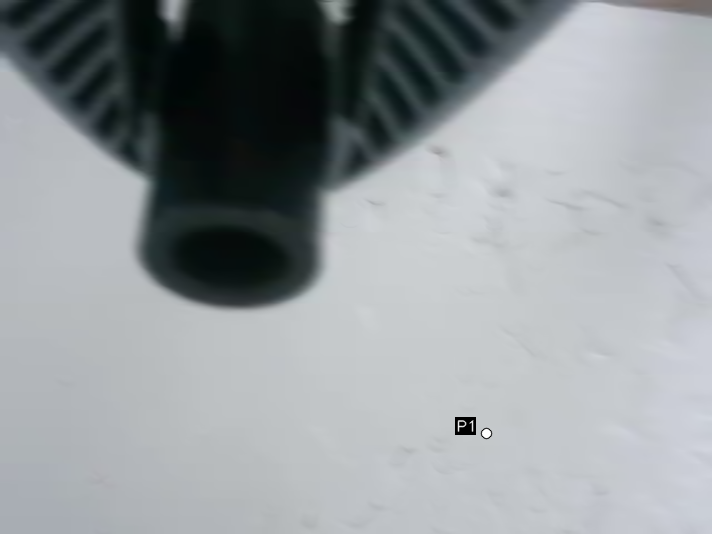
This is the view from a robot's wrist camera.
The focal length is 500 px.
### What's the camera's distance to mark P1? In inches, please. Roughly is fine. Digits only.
10

